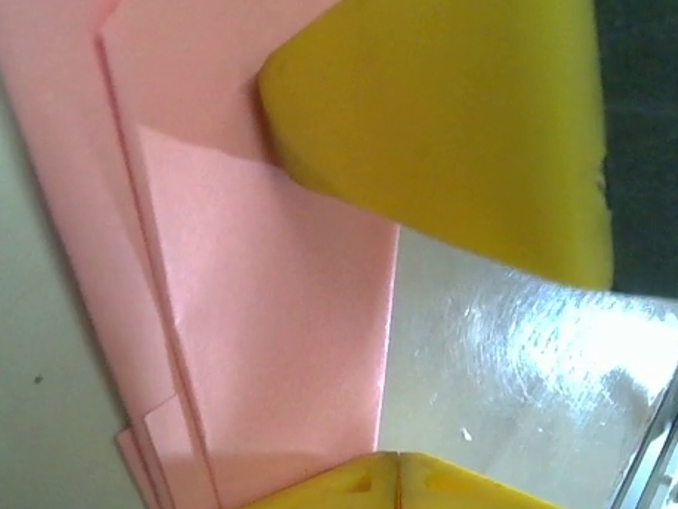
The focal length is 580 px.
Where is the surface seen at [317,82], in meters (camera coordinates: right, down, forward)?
(-0.002, -0.018, 0.061)

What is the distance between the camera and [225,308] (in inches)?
2.78

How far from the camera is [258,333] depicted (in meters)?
0.07

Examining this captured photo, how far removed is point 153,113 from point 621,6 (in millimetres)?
44

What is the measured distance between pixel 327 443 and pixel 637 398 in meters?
0.17

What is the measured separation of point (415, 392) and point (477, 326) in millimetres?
21

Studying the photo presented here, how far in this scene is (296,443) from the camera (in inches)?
3.23

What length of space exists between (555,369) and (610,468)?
0.08m

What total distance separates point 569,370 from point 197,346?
0.386 feet

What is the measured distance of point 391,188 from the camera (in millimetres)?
59

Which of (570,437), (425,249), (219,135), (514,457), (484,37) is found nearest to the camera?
(484,37)

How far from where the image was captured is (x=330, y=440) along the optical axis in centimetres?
8.7

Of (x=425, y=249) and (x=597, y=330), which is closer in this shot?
(x=425, y=249)

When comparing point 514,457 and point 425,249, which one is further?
point 514,457

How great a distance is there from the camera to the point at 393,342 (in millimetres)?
95

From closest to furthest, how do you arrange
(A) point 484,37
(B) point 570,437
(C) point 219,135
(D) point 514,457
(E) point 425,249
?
1. (A) point 484,37
2. (C) point 219,135
3. (E) point 425,249
4. (D) point 514,457
5. (B) point 570,437

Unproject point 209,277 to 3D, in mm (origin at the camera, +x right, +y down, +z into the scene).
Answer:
(-15, 3, 68)

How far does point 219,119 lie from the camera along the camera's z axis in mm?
66

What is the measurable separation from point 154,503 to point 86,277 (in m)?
0.03

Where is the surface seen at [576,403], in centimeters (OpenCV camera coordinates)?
(6.8, 4.3, 16.1)

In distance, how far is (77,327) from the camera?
2.32 inches

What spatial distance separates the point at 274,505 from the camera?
74 mm

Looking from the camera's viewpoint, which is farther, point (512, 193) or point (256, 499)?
point (256, 499)
